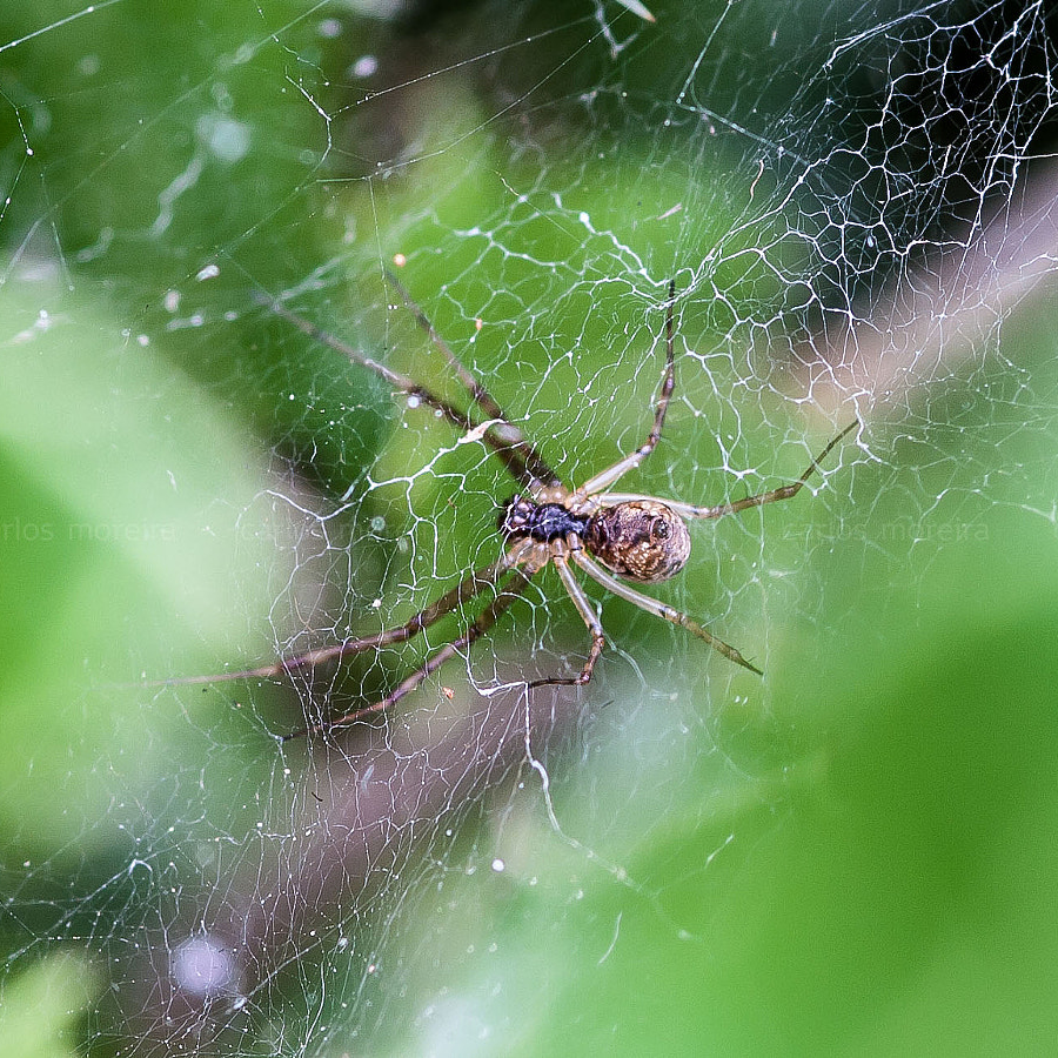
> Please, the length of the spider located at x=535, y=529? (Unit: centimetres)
2.1
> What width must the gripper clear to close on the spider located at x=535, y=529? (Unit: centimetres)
1.3
